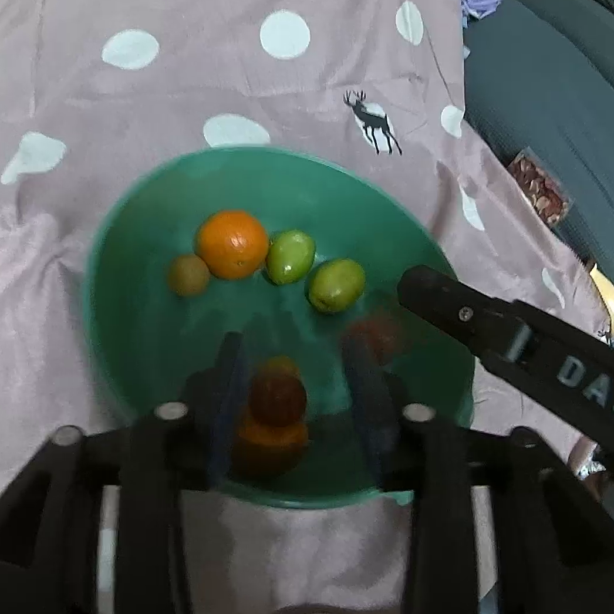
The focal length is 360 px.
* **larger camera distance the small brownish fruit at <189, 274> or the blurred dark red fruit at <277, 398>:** the small brownish fruit
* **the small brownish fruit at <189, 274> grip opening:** 2.7 cm
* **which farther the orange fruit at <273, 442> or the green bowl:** the green bowl
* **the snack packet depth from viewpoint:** 46.4 cm
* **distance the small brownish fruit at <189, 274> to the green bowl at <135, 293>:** 3.6 cm
